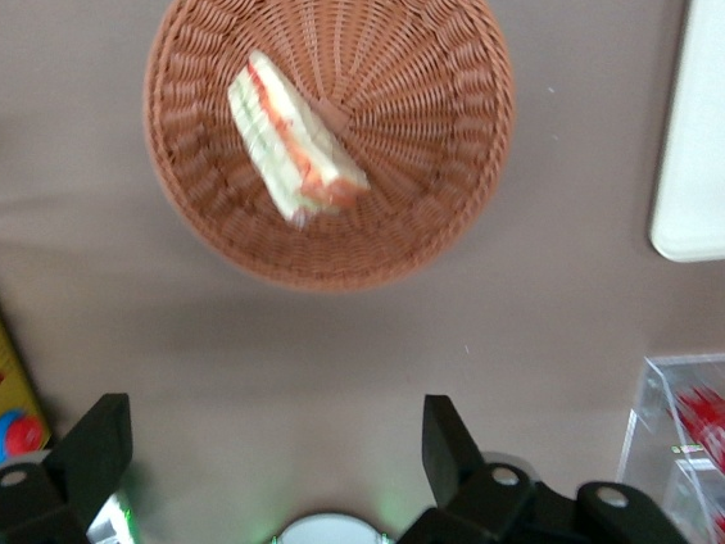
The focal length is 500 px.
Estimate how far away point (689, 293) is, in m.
0.506
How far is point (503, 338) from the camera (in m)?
0.533
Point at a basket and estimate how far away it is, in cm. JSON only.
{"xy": [386, 37], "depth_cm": 40.5}
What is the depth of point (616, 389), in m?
0.556
